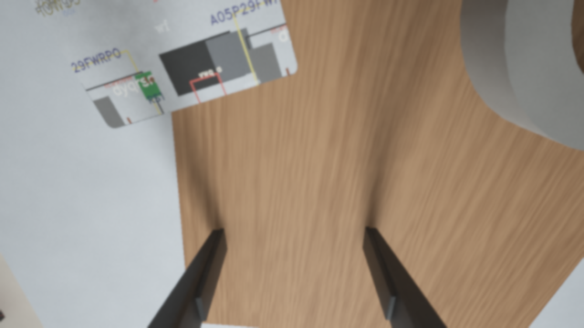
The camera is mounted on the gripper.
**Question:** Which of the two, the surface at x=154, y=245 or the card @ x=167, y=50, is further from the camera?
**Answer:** The surface at x=154, y=245

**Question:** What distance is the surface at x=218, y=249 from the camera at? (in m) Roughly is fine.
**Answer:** About 0.13 m

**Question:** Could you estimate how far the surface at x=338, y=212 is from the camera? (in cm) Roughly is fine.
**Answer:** About 14 cm

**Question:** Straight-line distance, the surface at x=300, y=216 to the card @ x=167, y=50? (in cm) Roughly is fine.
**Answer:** About 9 cm

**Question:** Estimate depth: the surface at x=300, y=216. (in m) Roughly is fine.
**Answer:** About 0.14 m

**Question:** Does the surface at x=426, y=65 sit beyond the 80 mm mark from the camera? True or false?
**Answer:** True

